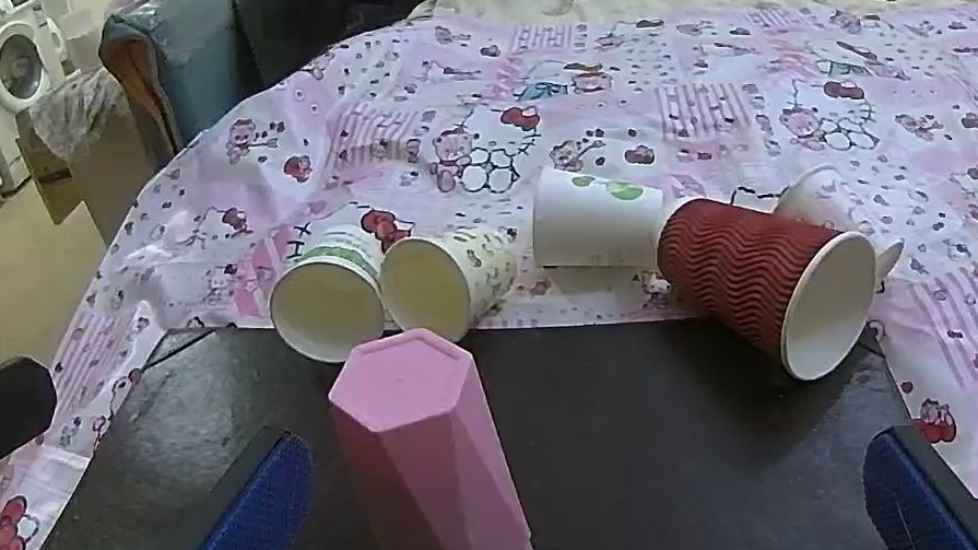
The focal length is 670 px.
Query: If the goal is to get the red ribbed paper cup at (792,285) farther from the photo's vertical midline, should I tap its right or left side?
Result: left
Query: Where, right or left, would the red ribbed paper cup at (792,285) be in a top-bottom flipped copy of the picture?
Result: right
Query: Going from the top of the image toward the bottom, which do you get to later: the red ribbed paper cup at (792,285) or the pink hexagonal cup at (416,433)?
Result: the pink hexagonal cup
